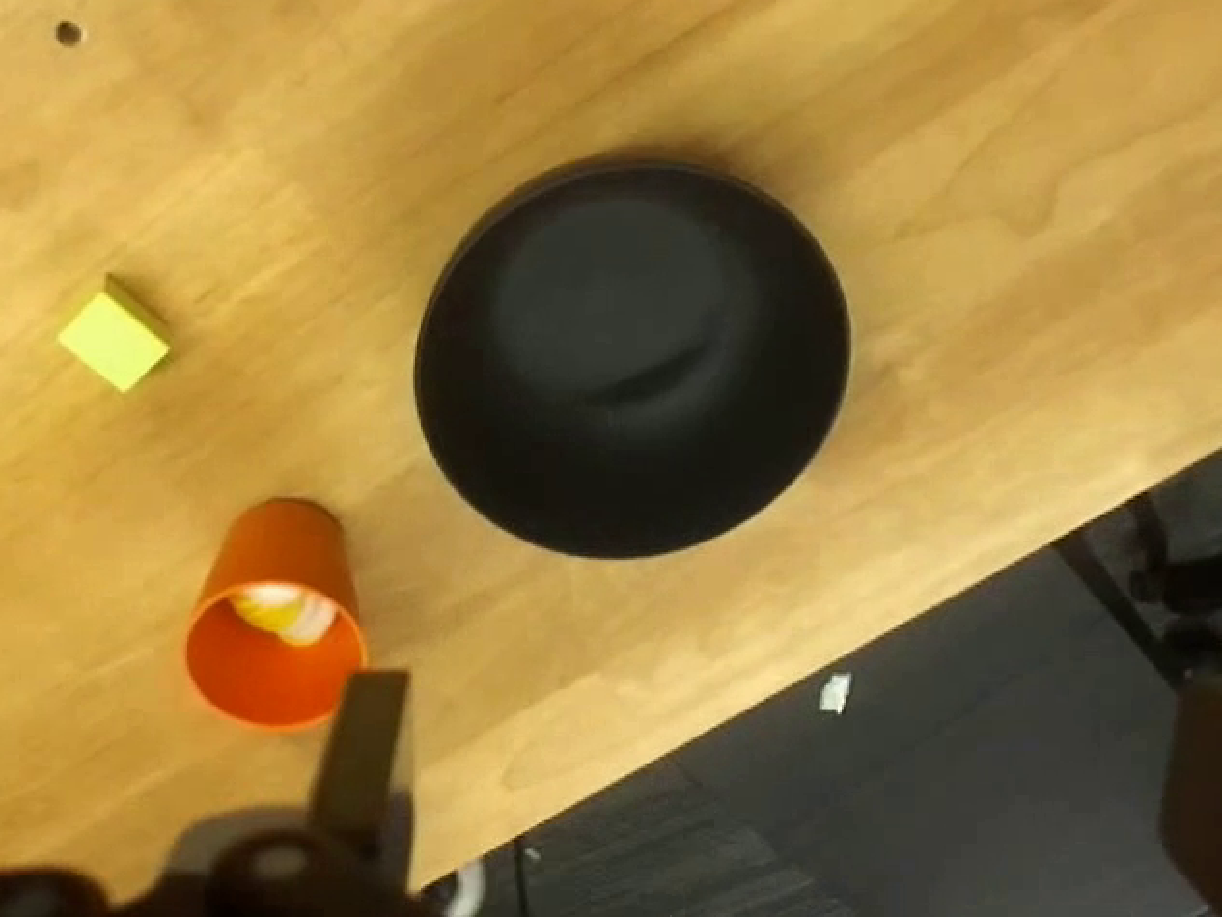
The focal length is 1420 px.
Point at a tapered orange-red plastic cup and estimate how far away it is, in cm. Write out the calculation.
Location: (269, 682)
Endpoints: (249, 511), (290, 729)
Size in pixels = √((290 - 249)² + (729 - 511)²) = 222 px
Physical size ≈ 9.8 cm
Depth = focal length · physical size / size in pixels = 1420 · 9.8 / 222 = 62.7 cm
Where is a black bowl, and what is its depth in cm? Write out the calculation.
Location: (630, 383)
Endpoints: (417, 359), (848, 359)
Size in pixels = 848 - 417 = 431 px
Physical size ≈ 17.0 cm
Depth = focal length · physical size / size in pixels = 1420 · 17.0 / 431 = 56.0 cm
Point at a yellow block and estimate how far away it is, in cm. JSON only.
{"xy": [114, 340], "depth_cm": 56.7}
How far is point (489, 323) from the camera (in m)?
0.590
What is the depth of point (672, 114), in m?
0.558
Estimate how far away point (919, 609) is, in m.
0.706
